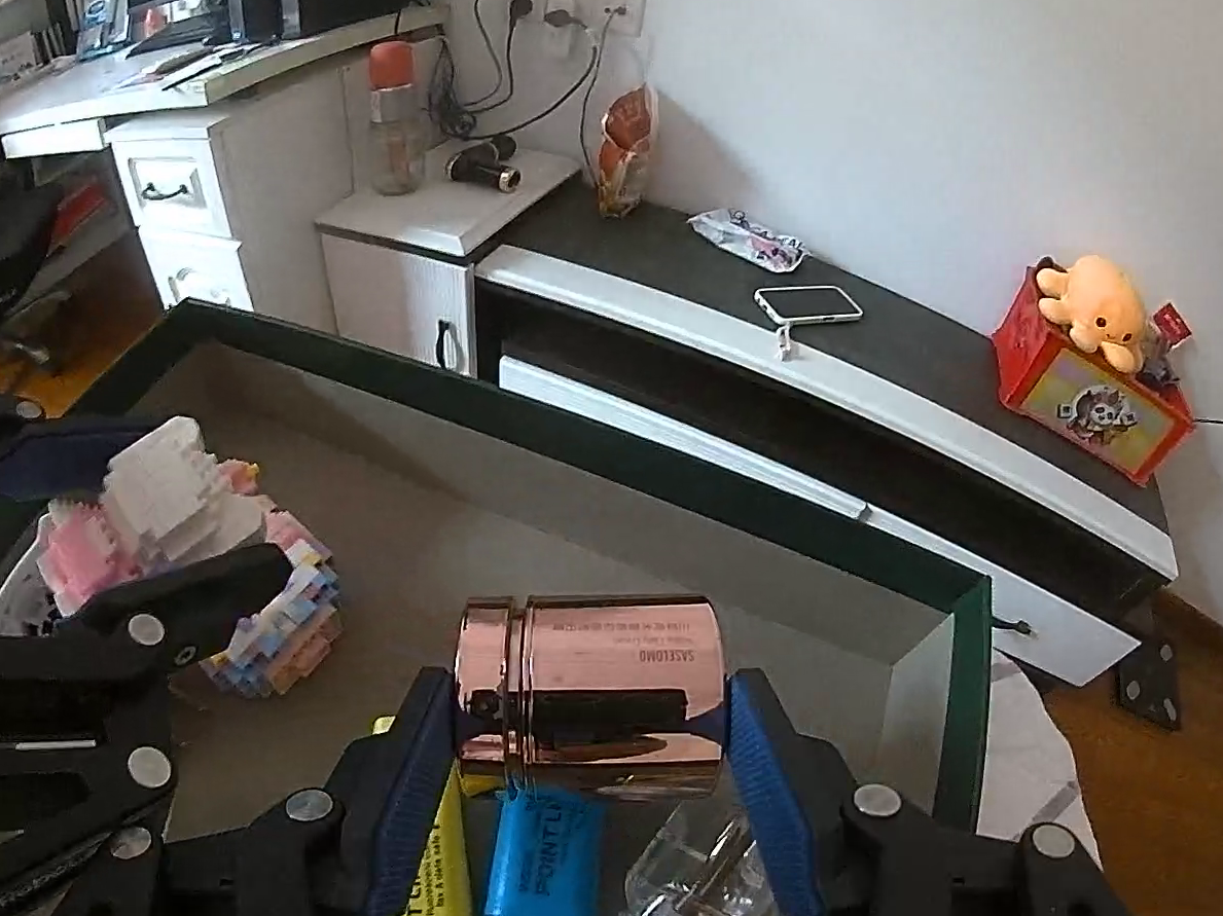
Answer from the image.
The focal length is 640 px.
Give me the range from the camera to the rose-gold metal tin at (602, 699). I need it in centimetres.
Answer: 11.0 cm
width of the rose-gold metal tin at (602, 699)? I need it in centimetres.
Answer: 4.8 cm
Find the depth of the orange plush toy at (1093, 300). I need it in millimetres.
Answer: 622 mm
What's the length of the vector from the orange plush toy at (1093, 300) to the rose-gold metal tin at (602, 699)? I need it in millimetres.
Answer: 926 mm
